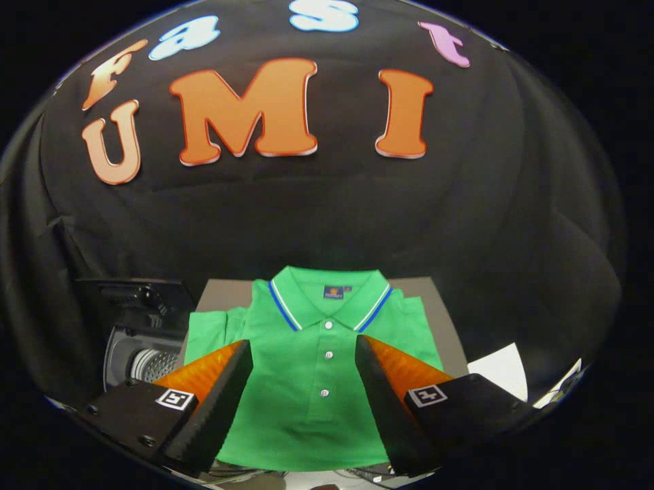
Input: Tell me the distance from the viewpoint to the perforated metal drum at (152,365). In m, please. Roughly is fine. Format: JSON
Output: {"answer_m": 0.41}
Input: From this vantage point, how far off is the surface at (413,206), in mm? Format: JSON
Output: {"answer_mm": 686}
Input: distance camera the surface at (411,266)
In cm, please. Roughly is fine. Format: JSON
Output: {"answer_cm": 86}
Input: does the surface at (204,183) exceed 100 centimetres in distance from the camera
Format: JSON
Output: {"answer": false}
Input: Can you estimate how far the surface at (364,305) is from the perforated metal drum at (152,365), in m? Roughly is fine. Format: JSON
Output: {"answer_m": 0.69}
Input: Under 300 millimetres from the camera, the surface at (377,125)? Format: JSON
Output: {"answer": false}
